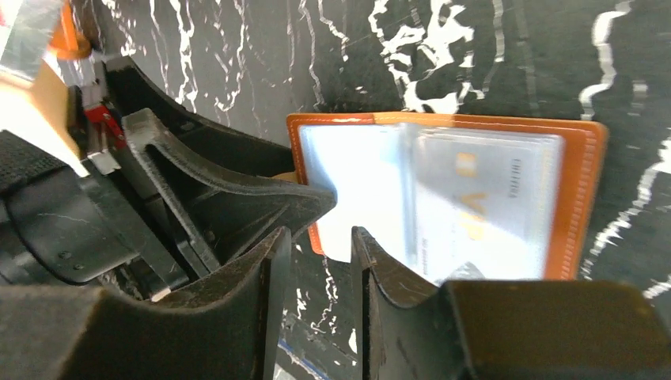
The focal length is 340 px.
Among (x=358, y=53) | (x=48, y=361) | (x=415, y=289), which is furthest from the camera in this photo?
(x=358, y=53)

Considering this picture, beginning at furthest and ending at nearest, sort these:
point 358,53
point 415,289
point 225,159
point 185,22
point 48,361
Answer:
point 185,22, point 225,159, point 358,53, point 415,289, point 48,361

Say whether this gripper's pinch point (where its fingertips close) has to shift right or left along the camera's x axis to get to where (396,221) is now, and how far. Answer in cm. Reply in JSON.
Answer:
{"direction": "right", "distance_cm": 4.3}

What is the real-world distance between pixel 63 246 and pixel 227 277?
0.335 feet

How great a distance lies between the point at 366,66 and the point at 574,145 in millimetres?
103

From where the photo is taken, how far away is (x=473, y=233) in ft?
0.55

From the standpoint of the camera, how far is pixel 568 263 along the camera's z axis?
150mm

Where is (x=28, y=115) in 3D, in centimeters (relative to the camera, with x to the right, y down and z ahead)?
(-10.2, -2.6, 11.2)

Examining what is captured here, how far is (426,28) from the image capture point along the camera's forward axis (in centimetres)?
15.5

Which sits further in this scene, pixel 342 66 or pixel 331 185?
pixel 331 185

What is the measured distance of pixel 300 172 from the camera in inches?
8.86

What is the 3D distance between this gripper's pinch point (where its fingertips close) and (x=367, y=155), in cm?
6.1

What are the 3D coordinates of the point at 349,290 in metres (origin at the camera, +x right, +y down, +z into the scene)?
(0.011, 0.077, 0.274)

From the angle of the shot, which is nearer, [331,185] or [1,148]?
[1,148]

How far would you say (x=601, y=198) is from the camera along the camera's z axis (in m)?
0.14

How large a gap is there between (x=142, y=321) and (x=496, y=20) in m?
0.15

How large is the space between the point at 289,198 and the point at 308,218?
0.073ft

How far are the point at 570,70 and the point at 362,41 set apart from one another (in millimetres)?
95

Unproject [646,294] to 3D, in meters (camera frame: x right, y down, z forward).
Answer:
(0.130, 0.042, 0.142)

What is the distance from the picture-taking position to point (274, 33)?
8.42 inches

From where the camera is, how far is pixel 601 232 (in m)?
0.14

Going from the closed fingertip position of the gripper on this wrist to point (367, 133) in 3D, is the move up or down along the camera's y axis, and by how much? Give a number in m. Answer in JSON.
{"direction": "up", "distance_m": 0.050}

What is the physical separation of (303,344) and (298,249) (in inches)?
5.34

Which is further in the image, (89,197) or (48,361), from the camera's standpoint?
(89,197)

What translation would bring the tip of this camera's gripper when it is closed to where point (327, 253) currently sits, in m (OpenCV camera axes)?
(0.002, 0.026, 0.103)

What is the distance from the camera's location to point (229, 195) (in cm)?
16.3

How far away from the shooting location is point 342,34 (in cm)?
18.3
